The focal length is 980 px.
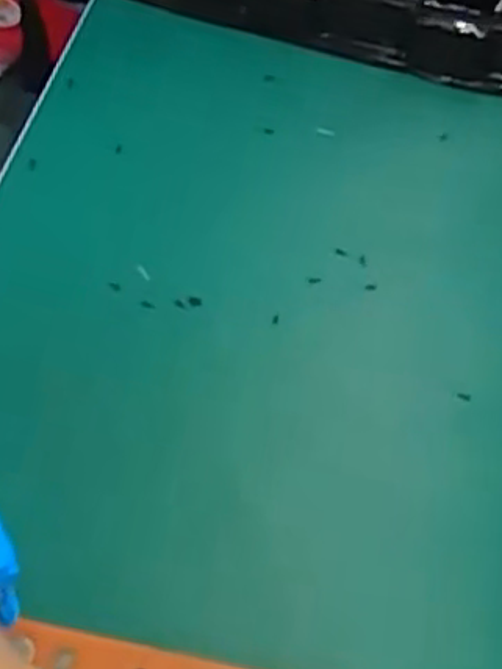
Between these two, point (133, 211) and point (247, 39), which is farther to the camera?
point (247, 39)

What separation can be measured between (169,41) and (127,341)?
0.537ft

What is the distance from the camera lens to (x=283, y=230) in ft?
1.40

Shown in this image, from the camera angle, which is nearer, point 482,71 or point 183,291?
point 183,291

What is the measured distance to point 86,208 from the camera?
43.1 cm

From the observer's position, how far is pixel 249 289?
415 millimetres

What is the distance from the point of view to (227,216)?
1.413 feet

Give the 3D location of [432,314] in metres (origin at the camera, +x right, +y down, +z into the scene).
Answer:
(0.076, -0.009, 0.412)

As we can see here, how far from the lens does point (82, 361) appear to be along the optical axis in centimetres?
40.7

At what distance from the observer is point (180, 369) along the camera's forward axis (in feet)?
1.34

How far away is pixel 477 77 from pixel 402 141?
5.5cm

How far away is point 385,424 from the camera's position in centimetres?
40.0

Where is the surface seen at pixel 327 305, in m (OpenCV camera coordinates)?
(0.033, -0.013, 0.416)

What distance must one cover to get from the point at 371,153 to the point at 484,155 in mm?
53

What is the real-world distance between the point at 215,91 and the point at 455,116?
0.382 feet

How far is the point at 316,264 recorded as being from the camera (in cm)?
41.9

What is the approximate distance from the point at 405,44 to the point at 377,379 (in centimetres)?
17.0

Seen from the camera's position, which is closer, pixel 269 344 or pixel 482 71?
pixel 269 344

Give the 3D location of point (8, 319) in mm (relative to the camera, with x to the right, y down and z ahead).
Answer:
(-98, -7, 404)

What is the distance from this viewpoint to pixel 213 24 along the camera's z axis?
1.583ft

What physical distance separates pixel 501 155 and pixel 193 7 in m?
0.17
